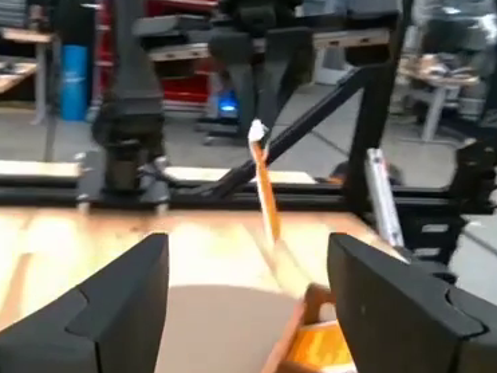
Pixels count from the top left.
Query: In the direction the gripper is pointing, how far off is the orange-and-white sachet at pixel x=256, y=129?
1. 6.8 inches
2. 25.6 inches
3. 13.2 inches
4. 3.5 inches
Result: 1
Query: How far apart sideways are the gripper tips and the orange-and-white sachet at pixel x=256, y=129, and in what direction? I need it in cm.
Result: 1.8 centimetres right
